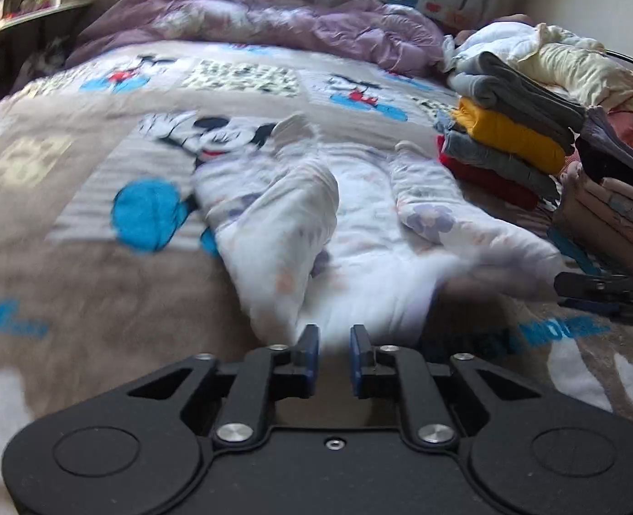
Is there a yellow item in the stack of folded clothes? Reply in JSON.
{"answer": "yes"}
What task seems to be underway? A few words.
Folding clothes on a bed
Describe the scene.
A black gripper is in front of a bed with a beige cartoon-mouse cover, where a white patterned garment lies spread out. A stack of folded clothes sits to the right, with more fabric behind it. A crumpled purple cover lies at the far end of the bed.
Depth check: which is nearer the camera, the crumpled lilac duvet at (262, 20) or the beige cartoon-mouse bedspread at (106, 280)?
The beige cartoon-mouse bedspread
